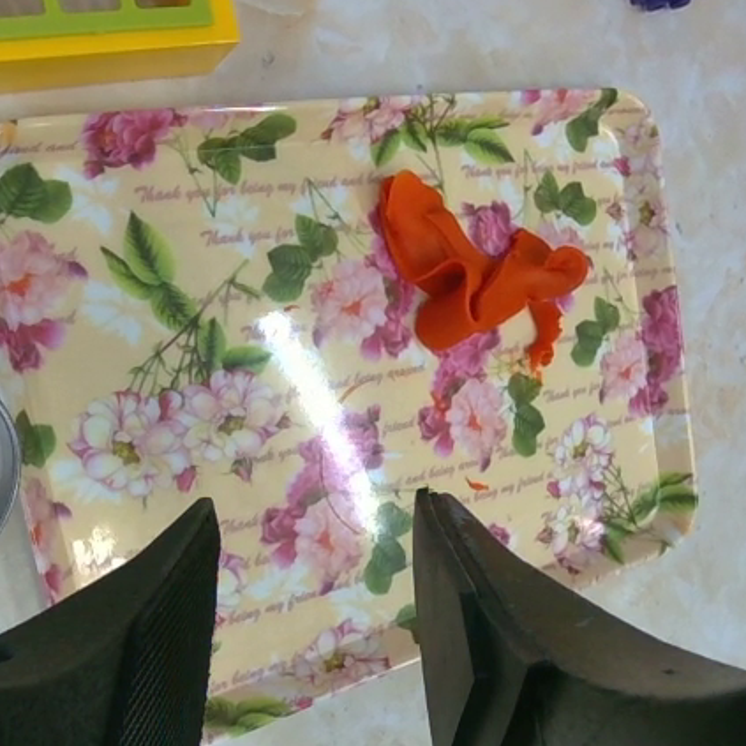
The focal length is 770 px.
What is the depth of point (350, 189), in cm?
29.2
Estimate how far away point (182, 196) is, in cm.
26.4
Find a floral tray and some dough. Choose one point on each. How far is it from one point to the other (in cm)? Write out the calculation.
Floral tray: at (150, 344), depth ≈ 26.0 cm
Dough: at (473, 276), depth ≈ 29.6 cm
Difference in the image plane ≈ 12.1 cm
Depth difference = 29.6 − 26.0 = 3.6 cm
Distance = √(difference in the image plane² + depth difference²) = √(12.1² + 3.6²) = 12.6 cm
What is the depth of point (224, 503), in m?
0.274
